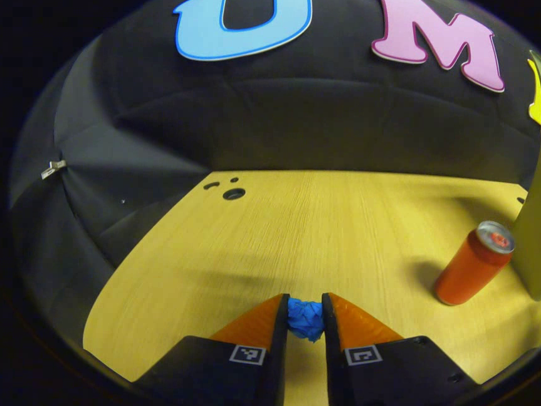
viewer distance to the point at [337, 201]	15.4 in
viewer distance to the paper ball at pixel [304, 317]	4.3 in
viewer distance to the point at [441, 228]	10.4 in
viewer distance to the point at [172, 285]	9.6 in
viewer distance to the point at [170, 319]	7.6 in
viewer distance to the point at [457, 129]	11.4 in
